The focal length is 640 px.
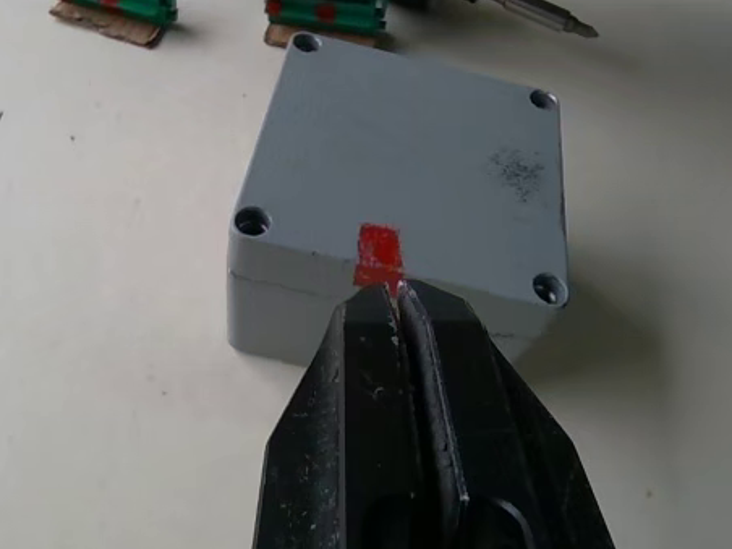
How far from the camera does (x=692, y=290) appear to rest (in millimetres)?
227

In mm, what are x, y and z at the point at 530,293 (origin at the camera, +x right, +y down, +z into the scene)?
(36, 4, 142)

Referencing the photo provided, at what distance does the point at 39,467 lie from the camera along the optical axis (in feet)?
0.513

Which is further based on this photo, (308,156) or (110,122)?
(110,122)

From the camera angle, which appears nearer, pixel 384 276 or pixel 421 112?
pixel 384 276

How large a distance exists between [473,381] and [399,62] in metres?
0.125

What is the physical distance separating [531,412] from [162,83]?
202mm

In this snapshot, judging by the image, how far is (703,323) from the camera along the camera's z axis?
0.221 m

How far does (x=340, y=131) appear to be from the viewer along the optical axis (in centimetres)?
15.6

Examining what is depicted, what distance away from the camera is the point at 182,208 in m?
0.204

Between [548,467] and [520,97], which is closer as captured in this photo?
[548,467]

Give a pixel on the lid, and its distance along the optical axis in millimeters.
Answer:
(423, 172), 154 millimeters

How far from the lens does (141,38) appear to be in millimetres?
236

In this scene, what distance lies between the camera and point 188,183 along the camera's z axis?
0.209m

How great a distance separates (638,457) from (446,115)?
0.113 meters

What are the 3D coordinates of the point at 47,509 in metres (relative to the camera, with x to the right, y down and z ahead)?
(-0.077, 0.057, 0.152)

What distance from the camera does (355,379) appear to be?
70 millimetres
